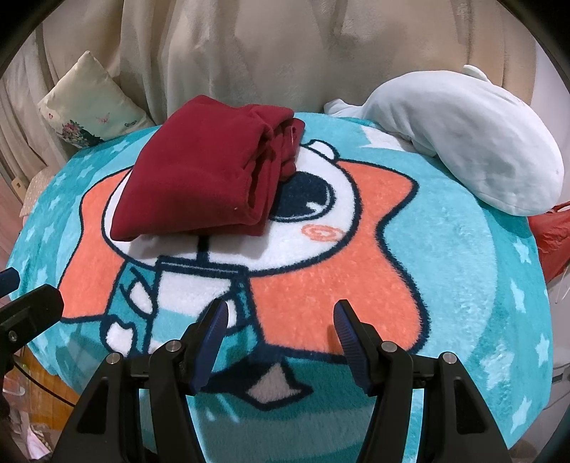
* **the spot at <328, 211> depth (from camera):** 223 millimeters
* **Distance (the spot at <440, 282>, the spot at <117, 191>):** 448 millimeters
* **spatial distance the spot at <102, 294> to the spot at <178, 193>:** 154 millimeters
